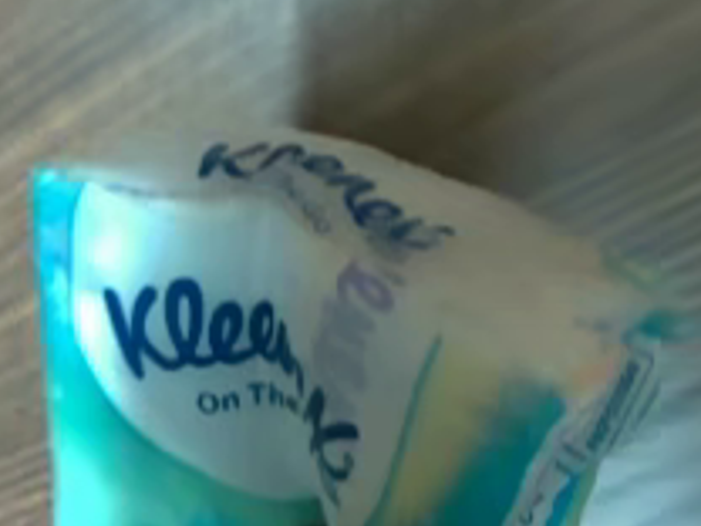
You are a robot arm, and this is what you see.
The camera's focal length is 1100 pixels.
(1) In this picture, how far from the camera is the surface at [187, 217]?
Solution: Approximately 104 millimeters
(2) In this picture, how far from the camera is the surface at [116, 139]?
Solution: Approximately 159 millimeters
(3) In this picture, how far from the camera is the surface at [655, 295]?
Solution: Approximately 153 millimeters
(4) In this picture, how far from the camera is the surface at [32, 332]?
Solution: Approximately 173 millimeters
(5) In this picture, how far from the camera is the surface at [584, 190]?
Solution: Approximately 151 millimeters
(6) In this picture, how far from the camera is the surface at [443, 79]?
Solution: Approximately 149 millimeters
